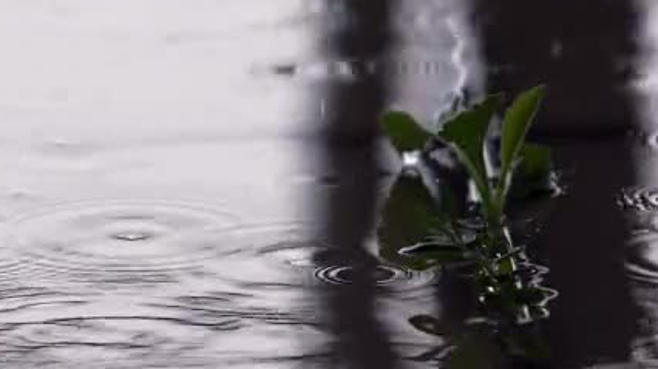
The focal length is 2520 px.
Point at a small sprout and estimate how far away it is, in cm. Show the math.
Pixel: (478, 144)
Edges: (382, 124), (550, 161)
Size in the image = sqrt((550 - 382)^2 + (161 - 124)^2) = 172 px
True size: about 5.5 cm
Distance from the camera = focal length * true size / size in the image = 2520 * 5.5 / 172 = 80.6 cm
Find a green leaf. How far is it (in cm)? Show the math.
Pixel: (516, 135)
Edges: (498, 203), (532, 88)
Size in the image = sqrt((532 - 498)^2 + (203 - 88)^2) = 120 px
True size: about 3.8 cm
Distance from the camera = focal length * true size / size in the image = 2520 * 3.8 / 120 = 79.8 cm
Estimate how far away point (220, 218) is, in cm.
86.3
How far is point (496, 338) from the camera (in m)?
0.73
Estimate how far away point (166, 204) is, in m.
0.88
